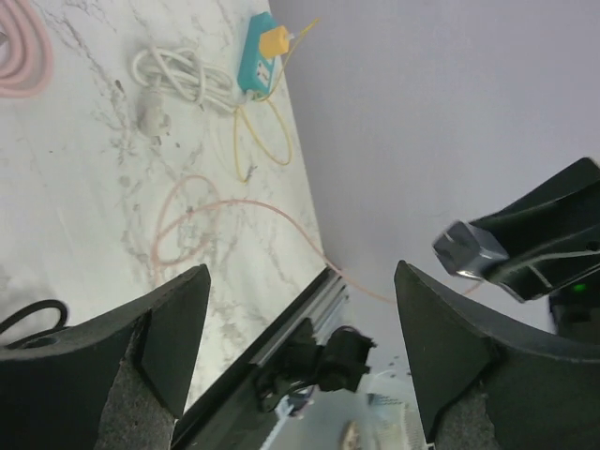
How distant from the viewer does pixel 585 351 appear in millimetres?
65

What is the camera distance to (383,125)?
29.79 inches

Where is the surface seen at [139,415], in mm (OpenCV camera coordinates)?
(-39, 45, 86)

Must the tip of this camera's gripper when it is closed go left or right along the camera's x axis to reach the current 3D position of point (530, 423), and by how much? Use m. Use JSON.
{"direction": "right", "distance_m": 0.040}

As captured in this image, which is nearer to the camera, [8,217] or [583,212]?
[583,212]

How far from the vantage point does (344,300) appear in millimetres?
900

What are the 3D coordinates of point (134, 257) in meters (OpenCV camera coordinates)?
(-0.187, 0.034, 0.400)

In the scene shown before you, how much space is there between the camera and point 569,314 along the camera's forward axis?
351 mm

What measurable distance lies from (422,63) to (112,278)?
2.100ft

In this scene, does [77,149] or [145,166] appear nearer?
[77,149]

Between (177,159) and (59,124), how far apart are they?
0.14 meters

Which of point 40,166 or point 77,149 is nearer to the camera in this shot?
point 40,166

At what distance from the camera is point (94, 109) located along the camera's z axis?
373 mm

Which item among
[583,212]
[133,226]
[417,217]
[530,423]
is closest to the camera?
[530,423]

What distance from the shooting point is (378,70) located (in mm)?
730

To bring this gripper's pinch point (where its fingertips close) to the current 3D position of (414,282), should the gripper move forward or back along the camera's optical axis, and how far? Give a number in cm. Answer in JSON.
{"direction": "back", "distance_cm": 2.7}

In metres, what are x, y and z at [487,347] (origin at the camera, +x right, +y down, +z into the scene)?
(0.037, 0.025, 0.074)

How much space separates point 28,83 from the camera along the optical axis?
32.1 cm

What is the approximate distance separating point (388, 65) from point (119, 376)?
0.76 m

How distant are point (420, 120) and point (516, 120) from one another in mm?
168

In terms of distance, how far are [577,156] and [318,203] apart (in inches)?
20.03

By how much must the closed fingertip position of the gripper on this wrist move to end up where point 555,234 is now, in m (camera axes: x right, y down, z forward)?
(0.175, -0.013, 0.103)

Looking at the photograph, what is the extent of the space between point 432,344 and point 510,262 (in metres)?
0.16

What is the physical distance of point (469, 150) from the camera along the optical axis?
0.70 metres

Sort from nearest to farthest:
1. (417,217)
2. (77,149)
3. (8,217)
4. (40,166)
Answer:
(8,217)
(40,166)
(77,149)
(417,217)

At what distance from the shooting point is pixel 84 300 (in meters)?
0.35

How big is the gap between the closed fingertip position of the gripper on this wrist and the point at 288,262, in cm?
54.0
